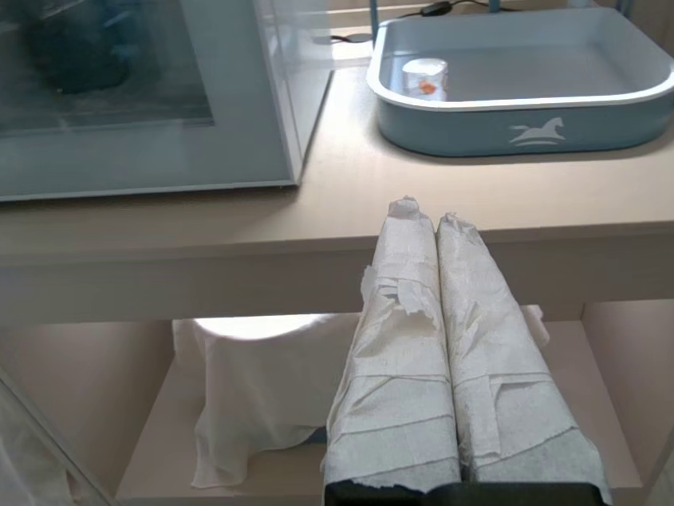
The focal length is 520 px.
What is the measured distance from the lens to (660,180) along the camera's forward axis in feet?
1.538

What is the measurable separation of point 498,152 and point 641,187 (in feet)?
0.468

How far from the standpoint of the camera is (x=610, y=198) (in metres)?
0.456

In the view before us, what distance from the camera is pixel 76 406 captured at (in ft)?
2.517

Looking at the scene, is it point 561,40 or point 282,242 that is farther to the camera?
point 561,40

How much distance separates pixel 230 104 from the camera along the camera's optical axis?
0.472 m

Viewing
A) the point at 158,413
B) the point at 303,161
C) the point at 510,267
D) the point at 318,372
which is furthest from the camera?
the point at 158,413

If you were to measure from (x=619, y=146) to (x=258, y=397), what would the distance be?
0.583 meters

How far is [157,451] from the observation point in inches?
34.99

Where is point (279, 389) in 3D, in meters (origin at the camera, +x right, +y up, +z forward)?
(-0.082, -0.200, 0.767)

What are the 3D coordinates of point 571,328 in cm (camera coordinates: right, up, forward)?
(45.5, -14.6, 96.6)

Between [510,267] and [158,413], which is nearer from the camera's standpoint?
[510,267]

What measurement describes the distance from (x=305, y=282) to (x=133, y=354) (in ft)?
1.761

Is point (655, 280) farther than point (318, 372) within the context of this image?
No

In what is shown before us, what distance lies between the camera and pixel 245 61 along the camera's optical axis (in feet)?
1.466

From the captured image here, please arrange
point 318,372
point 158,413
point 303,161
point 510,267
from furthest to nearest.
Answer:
point 158,413
point 318,372
point 303,161
point 510,267

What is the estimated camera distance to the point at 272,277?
49.8 centimetres

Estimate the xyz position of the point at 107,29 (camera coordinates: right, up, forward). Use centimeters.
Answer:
(-18.5, 18.1, 44.7)

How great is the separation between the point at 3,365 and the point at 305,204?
43.0 centimetres

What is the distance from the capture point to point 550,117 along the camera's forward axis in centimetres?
50.4

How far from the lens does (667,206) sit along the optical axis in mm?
437

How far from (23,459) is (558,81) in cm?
96.3

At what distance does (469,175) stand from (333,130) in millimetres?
186
